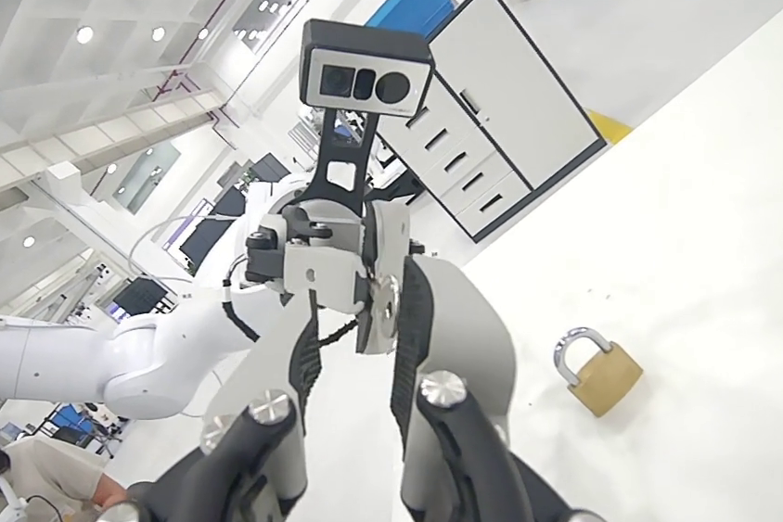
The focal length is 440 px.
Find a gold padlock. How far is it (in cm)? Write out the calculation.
Location: (607, 378)
Opposite edges: (569, 390), (616, 344)
Apparent span = sqrt((616 - 569)**2 + (390 - 344)**2) = 66 px
True span ~ 4.4 cm
Distance from the camera = focal length * true span / apparent span = 440 * 4.4 / 66 = 29.3 cm
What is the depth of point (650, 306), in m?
0.329
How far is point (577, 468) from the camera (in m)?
0.289
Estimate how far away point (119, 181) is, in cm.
618.4
